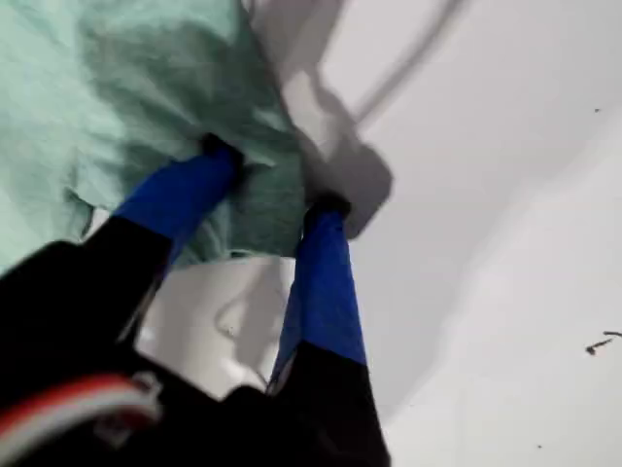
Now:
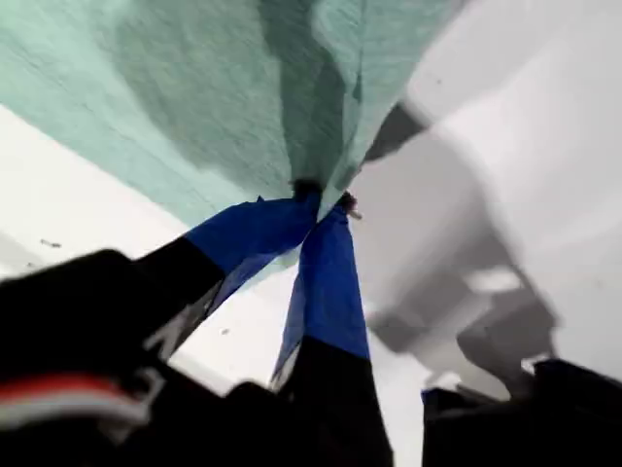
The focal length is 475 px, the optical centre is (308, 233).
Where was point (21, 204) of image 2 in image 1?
out of view
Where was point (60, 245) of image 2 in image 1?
out of view
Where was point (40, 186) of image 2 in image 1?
out of view
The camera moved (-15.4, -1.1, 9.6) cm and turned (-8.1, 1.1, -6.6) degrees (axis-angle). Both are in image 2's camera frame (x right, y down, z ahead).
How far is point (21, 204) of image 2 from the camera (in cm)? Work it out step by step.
Match in image 1: out of view, so can't triangulate
Estimated depth: about 22.2 cm
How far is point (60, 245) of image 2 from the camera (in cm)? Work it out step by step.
Match in image 1: out of view, so can't triangulate
Estimated depth: about 23.8 cm
